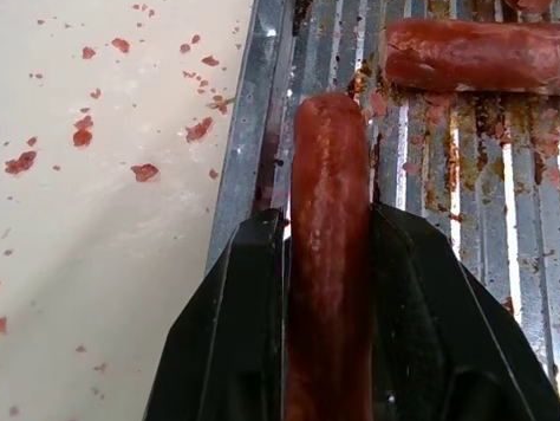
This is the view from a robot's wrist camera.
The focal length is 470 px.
Along the camera's viewing axis, pixel 528,17 is five inches out.
Measured point to point, pixel 197,89 and pixel 355,124 are two inches apart.
Ranking pixel 157,233 and pixel 355,124 by depth, the farther comes out as pixel 157,233.
Of pixel 368,196 and pixel 197,89, the one sitting further away is pixel 197,89.
The Euclidean distance from pixel 157,233 to pixel 442,83 measures three inches.
